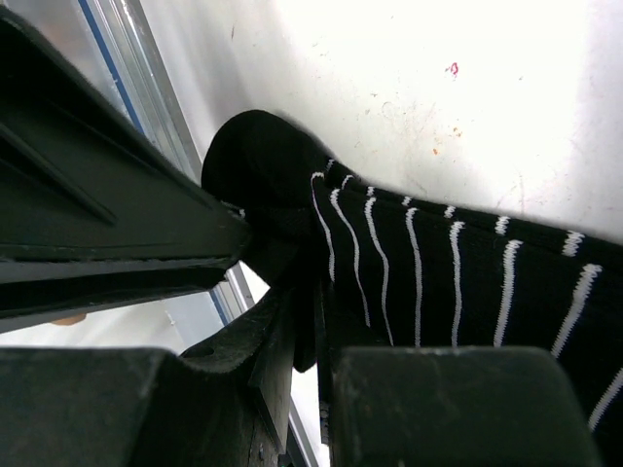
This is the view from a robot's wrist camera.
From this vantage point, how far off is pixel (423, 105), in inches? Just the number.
3

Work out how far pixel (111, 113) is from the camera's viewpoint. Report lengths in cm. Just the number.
10

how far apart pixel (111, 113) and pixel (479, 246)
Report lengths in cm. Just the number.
10

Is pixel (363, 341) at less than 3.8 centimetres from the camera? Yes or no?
No

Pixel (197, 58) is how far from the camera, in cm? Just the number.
15

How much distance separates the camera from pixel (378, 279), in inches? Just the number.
4

